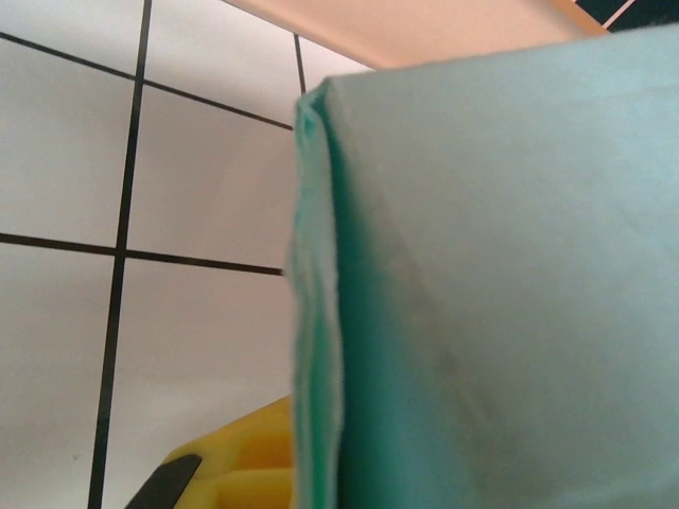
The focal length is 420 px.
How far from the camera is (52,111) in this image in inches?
7.15

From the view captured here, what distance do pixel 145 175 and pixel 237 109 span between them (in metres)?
0.076

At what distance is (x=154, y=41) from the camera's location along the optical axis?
0.231 m

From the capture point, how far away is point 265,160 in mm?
236

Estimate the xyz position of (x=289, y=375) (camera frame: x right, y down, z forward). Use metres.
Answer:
(-0.021, 0.052, 0.185)

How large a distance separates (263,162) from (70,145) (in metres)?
0.092

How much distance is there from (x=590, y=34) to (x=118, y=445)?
0.480m

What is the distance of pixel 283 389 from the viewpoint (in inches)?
7.15

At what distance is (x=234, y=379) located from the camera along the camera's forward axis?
0.172 meters

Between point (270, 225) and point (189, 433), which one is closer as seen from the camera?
point (189, 433)

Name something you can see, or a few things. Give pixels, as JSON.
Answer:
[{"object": "paper box", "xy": [509, 266]}]

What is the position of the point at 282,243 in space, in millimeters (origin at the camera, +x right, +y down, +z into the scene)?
(-28, -7, 216)

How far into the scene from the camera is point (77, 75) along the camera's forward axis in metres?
0.196

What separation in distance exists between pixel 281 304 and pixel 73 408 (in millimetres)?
91

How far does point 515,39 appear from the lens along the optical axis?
38.0 cm

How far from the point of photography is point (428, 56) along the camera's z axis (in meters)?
0.383

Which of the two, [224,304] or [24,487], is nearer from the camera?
[24,487]
